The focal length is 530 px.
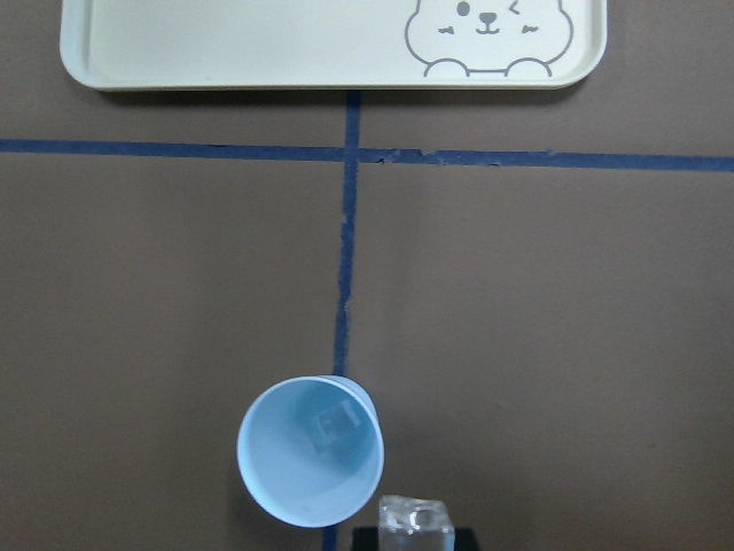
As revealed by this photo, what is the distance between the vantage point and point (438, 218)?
1.184 feet

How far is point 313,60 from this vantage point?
1.227ft

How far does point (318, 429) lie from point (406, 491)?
7.2 cm

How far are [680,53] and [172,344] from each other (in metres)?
0.399

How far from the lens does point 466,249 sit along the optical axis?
35.8 cm

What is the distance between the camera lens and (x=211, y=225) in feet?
1.233

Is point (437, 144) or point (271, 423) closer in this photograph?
point (271, 423)

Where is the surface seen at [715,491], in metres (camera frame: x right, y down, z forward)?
(0.220, 0.138, 0.334)

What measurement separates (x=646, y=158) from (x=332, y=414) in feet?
0.883

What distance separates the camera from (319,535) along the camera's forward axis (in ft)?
1.168

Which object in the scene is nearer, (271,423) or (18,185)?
(271,423)

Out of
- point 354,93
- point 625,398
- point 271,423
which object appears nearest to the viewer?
point 271,423

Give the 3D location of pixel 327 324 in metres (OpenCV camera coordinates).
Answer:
(-0.028, 0.035, 0.364)

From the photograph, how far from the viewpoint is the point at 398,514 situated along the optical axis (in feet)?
0.537

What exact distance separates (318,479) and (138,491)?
0.138 m

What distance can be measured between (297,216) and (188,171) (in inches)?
3.40

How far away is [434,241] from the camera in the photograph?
360 millimetres

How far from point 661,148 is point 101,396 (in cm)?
42.0

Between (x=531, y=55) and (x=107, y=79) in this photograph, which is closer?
(x=531, y=55)

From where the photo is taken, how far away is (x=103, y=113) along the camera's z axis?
38.9cm

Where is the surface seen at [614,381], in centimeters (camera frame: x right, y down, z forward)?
(16.0, 7.0, 34.4)

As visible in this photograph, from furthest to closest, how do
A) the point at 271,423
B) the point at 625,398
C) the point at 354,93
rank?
the point at 354,93 > the point at 625,398 > the point at 271,423

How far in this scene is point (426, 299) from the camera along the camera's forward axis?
359 mm
